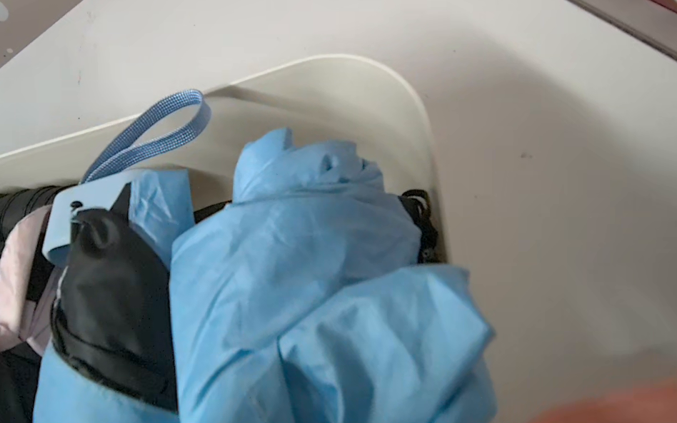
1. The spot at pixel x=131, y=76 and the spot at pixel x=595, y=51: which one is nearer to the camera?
spot at pixel x=595, y=51
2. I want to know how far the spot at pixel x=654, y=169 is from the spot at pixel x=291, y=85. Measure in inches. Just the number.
6.7
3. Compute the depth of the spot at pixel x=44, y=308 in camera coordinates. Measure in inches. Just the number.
6.6
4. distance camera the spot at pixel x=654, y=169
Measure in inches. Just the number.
9.2
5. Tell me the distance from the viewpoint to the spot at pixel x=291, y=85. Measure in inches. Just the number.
8.8
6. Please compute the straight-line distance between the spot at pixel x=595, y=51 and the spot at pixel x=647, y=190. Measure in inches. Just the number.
3.1
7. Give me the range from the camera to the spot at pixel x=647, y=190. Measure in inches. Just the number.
9.1
